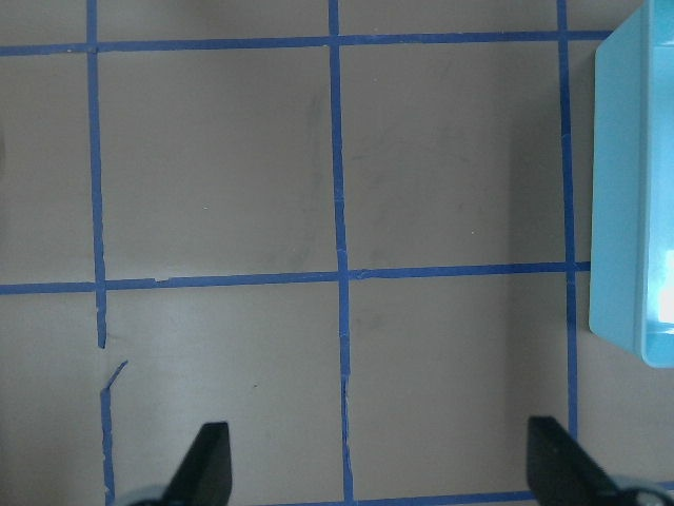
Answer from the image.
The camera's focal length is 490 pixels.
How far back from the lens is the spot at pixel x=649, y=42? I'd estimate 409 millimetres.
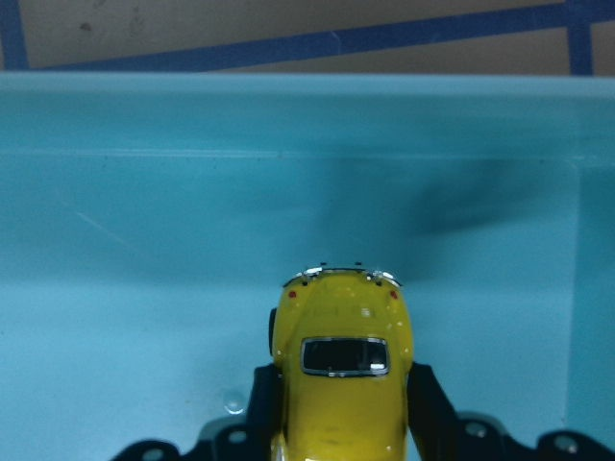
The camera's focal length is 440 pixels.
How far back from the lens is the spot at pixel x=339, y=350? I'd estimate 129 millimetres.
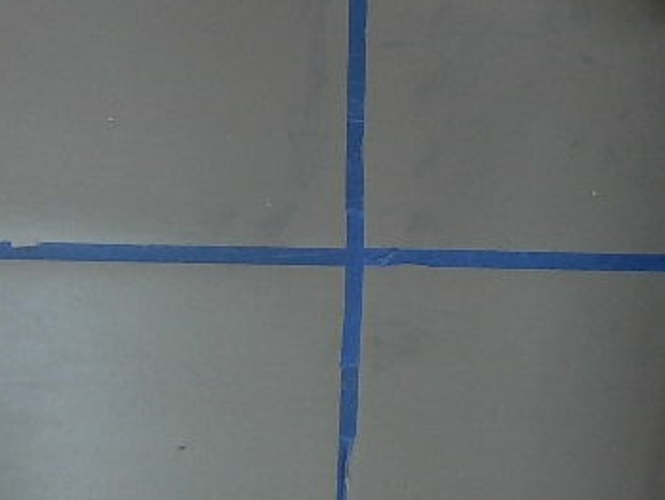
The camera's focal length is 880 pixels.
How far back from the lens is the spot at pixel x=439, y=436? I'd estimate 505 millimetres.
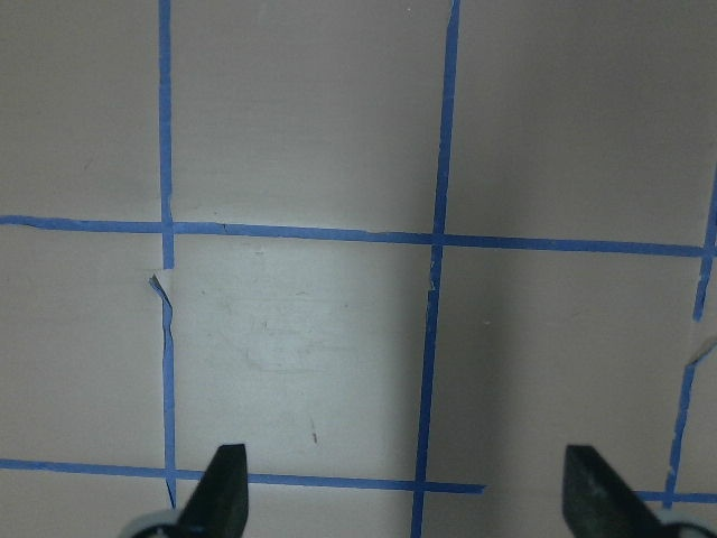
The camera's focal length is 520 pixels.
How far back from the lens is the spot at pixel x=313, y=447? I'd estimate 492 millimetres.
